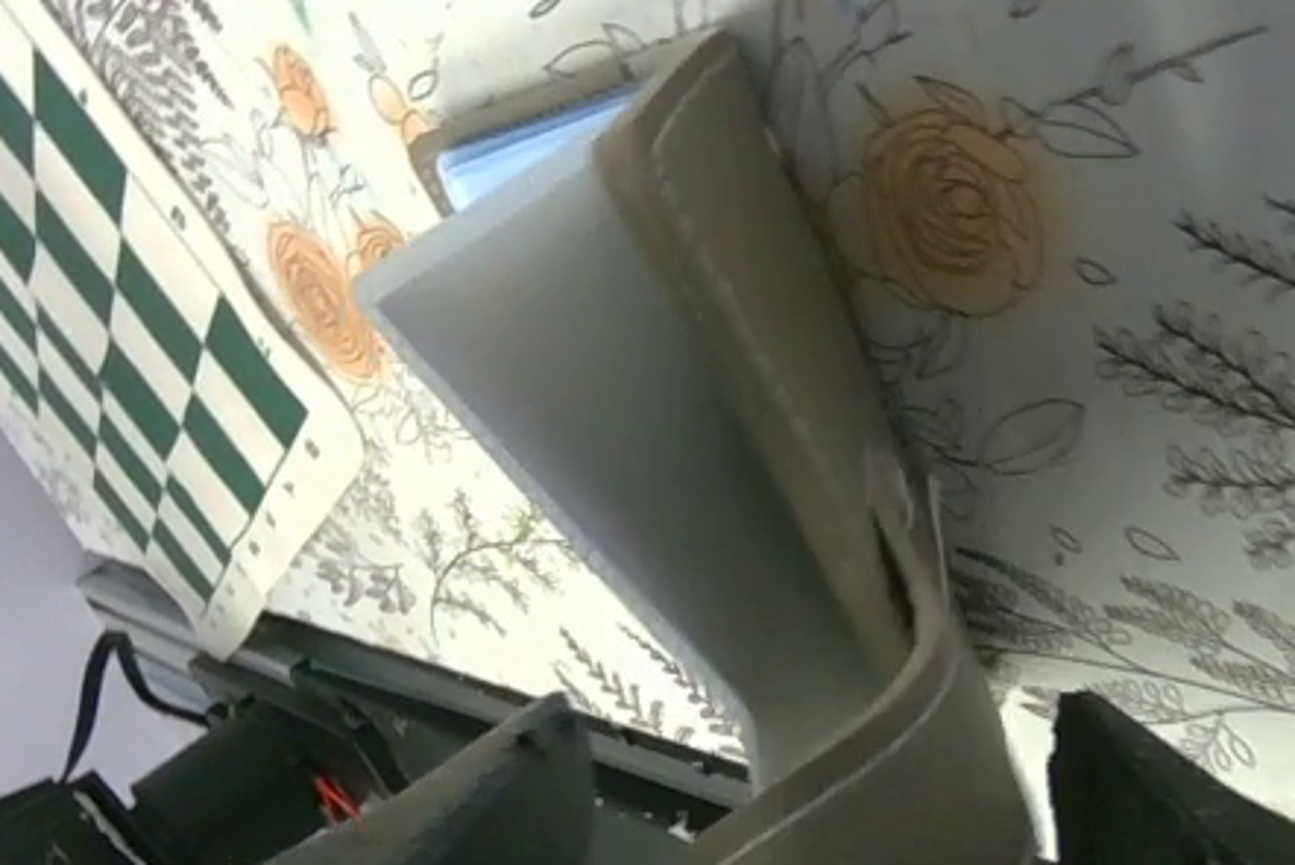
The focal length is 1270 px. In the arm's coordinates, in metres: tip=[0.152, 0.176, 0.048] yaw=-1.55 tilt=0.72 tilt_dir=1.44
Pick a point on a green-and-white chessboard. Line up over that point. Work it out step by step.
Green-and-white chessboard: at (74, 233)
Where the gripper would land: (1037, 524)
Error right in the picture ≈ -0.328 m
Error up in the picture ≈ -0.071 m (as if seen from straight overhead; perspective puts the point's pixel above the landing spot)
Picture right, in the arm's axes = (cos(yaw), sin(yaw)) = (cos(-1.55), sin(-1.55)) = (0.021, -1.000)
Picture up, in the arm's axes = (-sin(yaw), cos(yaw)) = (1.000, 0.021)
Move = error right × picture right + error up × picture up = -0.328 × (0.021, -1.000) + (-0.071) × (1.000, 0.021) = (-0.078, 0.327) m
New position = tip + move = (0.152, 0.176) + (-0.078, 0.327) = (0.074, 0.503) m
Distance to move = √((-0.078)² + 0.327²) = 0.336 m
Lined up before moving (within 0.02 m)? 0.336 ≥ 0.02, so no
